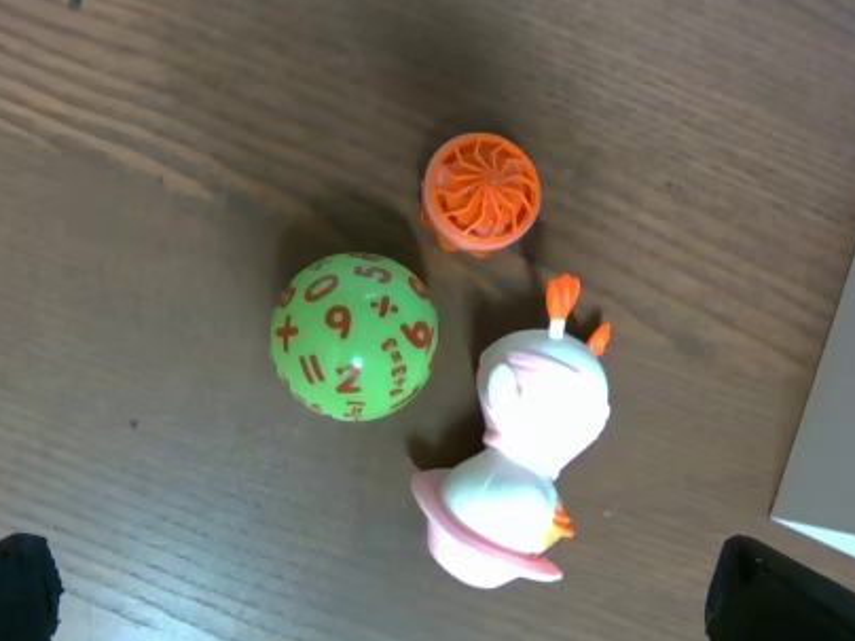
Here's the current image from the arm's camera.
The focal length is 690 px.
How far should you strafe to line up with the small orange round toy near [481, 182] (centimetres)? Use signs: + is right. 4.8
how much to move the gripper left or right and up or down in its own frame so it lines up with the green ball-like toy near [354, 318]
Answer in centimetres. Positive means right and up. (-0.5, -3.0)
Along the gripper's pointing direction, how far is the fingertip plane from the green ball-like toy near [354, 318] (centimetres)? 14.8
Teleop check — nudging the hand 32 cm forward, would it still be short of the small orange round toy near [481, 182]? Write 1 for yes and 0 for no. 0
